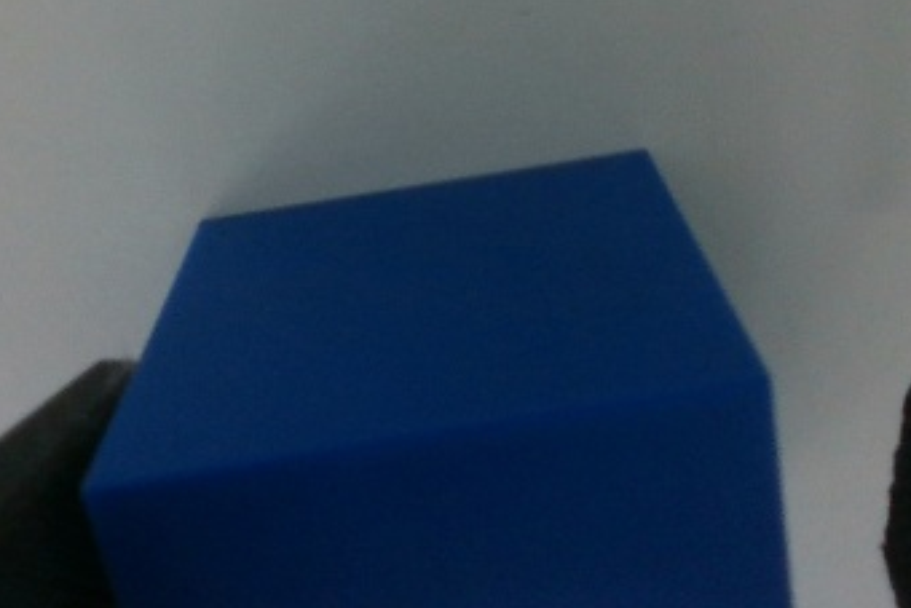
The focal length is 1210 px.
How far off are the gripper fingertips from the blue cube, in m?
-> 0.026 m
